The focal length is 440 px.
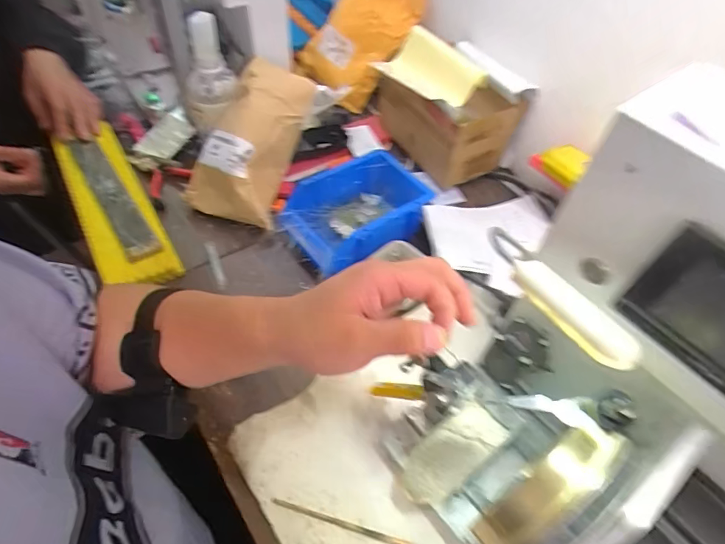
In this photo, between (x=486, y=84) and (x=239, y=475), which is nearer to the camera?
(x=239, y=475)

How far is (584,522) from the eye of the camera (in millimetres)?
252

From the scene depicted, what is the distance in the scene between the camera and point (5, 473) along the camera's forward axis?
272 millimetres

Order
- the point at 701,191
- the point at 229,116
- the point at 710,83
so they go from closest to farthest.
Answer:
the point at 701,191, the point at 710,83, the point at 229,116

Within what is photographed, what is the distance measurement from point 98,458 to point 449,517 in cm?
31.6

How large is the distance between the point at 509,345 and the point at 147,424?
1.073 ft

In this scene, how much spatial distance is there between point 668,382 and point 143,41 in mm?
859

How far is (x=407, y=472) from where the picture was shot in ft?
1.407

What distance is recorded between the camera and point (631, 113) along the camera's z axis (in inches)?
9.70

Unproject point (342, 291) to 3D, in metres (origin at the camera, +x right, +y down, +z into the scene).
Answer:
(-0.013, 0.013, 0.298)

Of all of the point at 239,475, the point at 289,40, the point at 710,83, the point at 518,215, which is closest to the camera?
the point at 710,83

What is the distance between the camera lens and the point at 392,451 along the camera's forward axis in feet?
1.451

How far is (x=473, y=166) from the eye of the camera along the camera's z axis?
2.273 feet

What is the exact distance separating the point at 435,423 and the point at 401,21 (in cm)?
70.0

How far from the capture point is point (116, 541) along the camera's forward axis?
354 millimetres

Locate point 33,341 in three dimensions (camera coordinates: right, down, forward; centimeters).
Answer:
(-23.2, 4.9, 31.3)

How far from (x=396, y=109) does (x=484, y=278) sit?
0.322 m

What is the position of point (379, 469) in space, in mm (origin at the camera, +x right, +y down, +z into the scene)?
(17, 200, 451)

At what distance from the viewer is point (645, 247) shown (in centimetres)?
28.4

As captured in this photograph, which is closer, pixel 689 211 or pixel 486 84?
pixel 689 211

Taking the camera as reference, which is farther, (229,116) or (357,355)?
(229,116)

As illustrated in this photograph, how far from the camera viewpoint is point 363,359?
286 millimetres

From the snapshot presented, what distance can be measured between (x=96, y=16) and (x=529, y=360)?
86.2 centimetres
